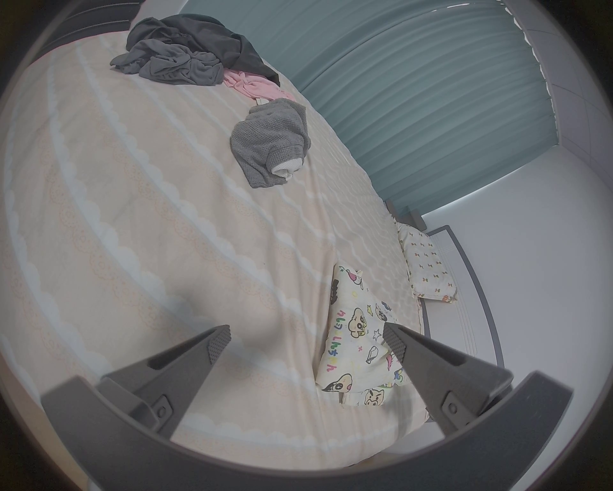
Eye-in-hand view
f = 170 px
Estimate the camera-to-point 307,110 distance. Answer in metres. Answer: Close to 0.744 m.
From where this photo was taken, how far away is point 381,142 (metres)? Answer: About 1.203 m from the camera.
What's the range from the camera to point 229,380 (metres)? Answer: It's 0.113 m away.
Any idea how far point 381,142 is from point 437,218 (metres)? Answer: ~0.953 m
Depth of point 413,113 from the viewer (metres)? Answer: Roughly 0.951 m.
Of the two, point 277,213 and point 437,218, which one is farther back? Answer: That would be point 437,218.
